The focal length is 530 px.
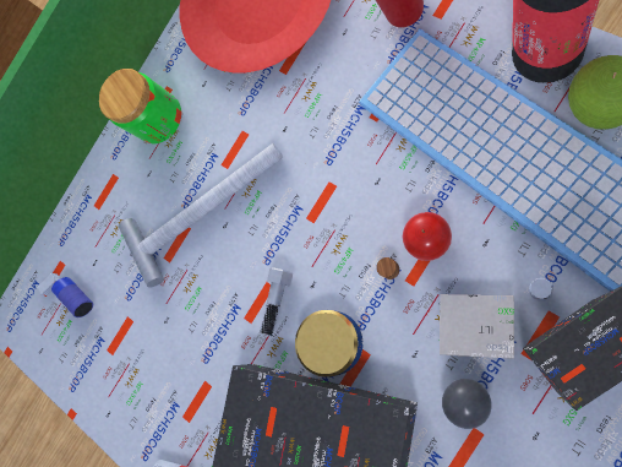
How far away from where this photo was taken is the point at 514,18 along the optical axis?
0.60 metres

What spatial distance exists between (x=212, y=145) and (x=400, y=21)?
0.33 meters

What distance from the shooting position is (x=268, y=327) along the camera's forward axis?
0.72 m

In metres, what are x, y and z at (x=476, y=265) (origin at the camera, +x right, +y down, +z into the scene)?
(0.209, 0.040, 0.662)

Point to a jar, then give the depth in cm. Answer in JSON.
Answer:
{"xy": [140, 106], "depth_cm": 77.7}

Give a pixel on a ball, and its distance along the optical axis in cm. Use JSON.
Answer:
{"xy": [467, 403], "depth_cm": 58.3}

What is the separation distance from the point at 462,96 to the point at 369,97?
12.6cm

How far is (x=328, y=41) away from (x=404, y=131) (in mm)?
196

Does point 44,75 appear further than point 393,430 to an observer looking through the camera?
Yes

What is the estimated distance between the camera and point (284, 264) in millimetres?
753

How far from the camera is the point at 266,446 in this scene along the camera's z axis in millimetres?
649

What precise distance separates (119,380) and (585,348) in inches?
25.61

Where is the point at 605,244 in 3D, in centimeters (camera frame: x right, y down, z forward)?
(34.1, 1.3, 60.1)

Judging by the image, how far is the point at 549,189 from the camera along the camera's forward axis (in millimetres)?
634

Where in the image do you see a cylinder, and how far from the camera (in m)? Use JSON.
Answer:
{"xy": [387, 269], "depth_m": 0.675}

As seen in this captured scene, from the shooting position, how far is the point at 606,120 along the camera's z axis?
0.59m

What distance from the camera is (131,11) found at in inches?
37.39

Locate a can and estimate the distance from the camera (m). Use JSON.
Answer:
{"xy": [328, 343], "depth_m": 0.673}

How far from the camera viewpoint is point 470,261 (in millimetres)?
666
